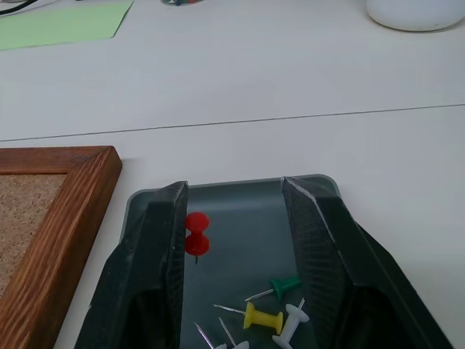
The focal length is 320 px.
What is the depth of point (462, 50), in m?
0.217
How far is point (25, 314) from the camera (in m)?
0.107
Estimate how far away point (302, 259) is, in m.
0.078
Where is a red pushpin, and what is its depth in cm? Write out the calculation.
Position in the image: (195, 234)
Edge pixels: (197, 212), (197, 258)
Span in the image = 258 − 212 = 46 px
Physical span ≈ 1.5 cm
Depth = focal length × physical span ÷ span in the image = 320 × 1.5 ÷ 46 = 10.4 cm
